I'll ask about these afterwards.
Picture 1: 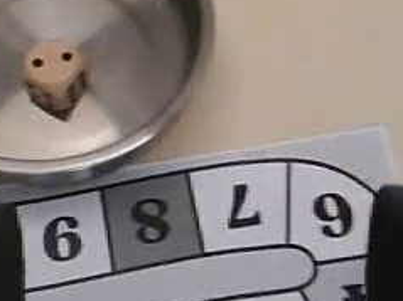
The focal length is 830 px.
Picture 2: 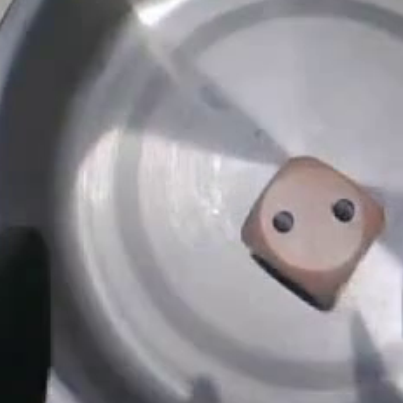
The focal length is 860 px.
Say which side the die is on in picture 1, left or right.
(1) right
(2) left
(2)
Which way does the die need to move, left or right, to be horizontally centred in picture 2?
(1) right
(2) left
(2)
